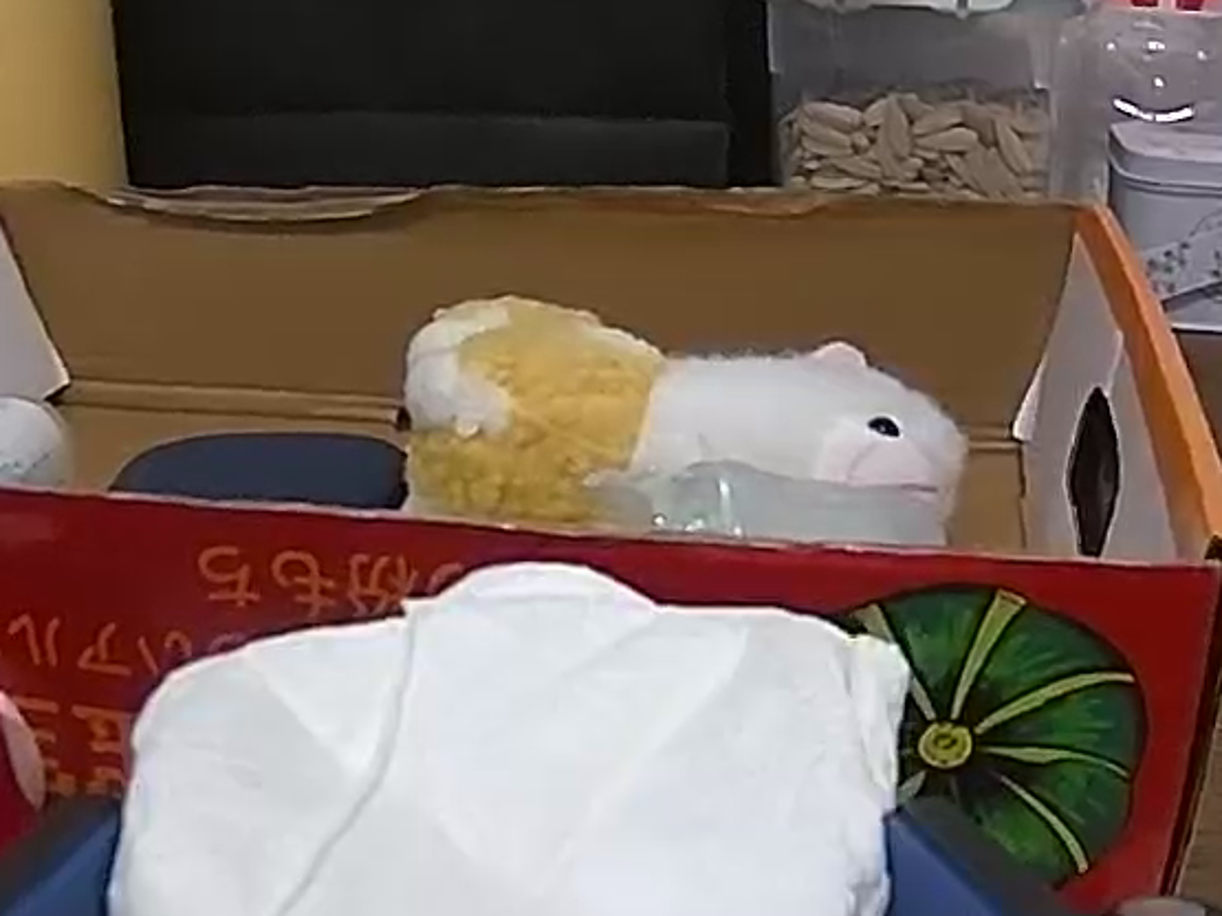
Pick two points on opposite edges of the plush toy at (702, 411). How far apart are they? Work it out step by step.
True size: about 11.6 cm
Endpoints: (408, 411), (943, 411)
Size in pixels = 943 - 408 = 535 px
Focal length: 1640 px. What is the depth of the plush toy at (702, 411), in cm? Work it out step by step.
Distance from the camera = focal length * true size / size in pixels = 1640 * 11.6 / 535 = 35.6 cm
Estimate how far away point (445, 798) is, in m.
0.128
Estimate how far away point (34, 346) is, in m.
0.494
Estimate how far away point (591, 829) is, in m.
0.127
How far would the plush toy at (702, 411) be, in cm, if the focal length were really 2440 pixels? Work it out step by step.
Distance from the camera = focal length * true size / size in pixels = 2440 * 11.6 / 535 = 52.9 cm
